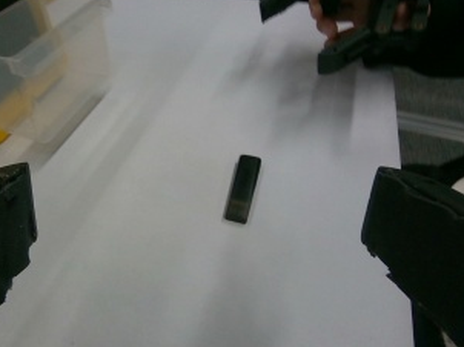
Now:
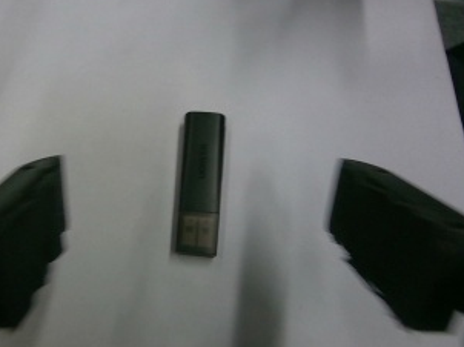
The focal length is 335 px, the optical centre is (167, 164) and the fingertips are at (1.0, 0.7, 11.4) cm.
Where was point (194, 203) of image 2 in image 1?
[238, 195]
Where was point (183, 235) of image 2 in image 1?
[230, 209]
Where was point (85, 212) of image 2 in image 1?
[178, 195]
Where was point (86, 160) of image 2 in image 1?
[182, 172]
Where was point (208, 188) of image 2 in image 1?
[247, 190]
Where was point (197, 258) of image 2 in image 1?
[236, 223]
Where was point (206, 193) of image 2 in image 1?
[246, 192]
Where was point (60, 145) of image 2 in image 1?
[169, 163]
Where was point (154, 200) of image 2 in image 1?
[216, 194]
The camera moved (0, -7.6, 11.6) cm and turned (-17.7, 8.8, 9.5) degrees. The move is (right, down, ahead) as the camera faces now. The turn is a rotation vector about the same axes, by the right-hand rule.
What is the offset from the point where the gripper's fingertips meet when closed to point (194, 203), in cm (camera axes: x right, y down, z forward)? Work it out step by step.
Same point in image 1: (238, 195)
Lens distortion: small
Corrected for the turn = (238, 195) rotated by (17.7, -8.8, -9.5) degrees = (182, 83)
Shift in y = 83 - 203 = -120 px
Pixels from centre = 83 - 164 = -81 px
Depth = (focal length * move down - pixels from centre * move ahead) / shift = (335 * (-7.6) - (-81) * 11.6) / (-120) = (-2546 - (-939.6)) / (-120) = -1606.4 / (-120) = 13.4 cm
Right of the camera = (x - centre x) * depth / focal length = (194 - 167) * 13.4 / 335 = 1.1 cm
Down from the camera = (y - centre y) * depth / focal length = (203 - 164) * 13.4 / 335 = 1.6 cm
From the fingertips = (right, down, depth) - fingertips = (1.1, 1.6, 13.4) - (1.0, 0.7, 11.4) = (0.1, 0.9, 2.0) cm
Between the fingers? no
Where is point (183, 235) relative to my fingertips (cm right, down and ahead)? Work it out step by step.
Same point in image 1: (230, 209)
Lens distortion: small
Corrected for the turn = (230, 209) rotated by (17.7, -8.8, -9.5) degrees = (176, 98)
Shift in y = 98 - 235 = -137 px
Pixels from centre = 98 - 164 = -66 px
Depth = (focal length * move down - pixels from centre * move ahead) / shift = (335 * (-7.6) - (-66) * 11.6) / (-137) = (-2546 - (-765.6)) / (-137) = -1780.4 / (-137) = 13.0 cm
Right of the camera = (x - centre x) * depth / focal length = (183 - 167) * 13.0 / 335 = 0.6 cm
Down from the camera = (y - centre y) * depth / focal length = (235 - 164) * 13.0 / 335 = 2.8 cm
From the fingertips = (right, down, depth) - fingertips = (0.6, 2.8, 13.0) - (1.0, 0.7, 11.4) = (-0.4, 2.1, 1.6) cm
Between the fingers? no
